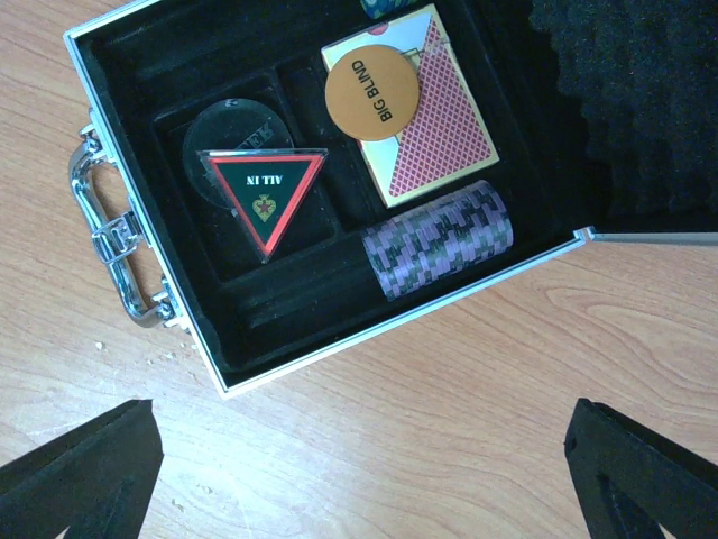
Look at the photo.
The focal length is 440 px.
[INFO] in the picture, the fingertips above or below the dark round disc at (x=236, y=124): below
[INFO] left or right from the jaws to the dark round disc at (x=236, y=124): left
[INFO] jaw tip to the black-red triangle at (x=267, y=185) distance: 17 centimeters
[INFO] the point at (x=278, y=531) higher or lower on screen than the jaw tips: lower
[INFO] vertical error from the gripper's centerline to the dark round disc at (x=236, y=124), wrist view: up: 4 centimeters
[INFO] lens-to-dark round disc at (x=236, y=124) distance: 24 centimeters
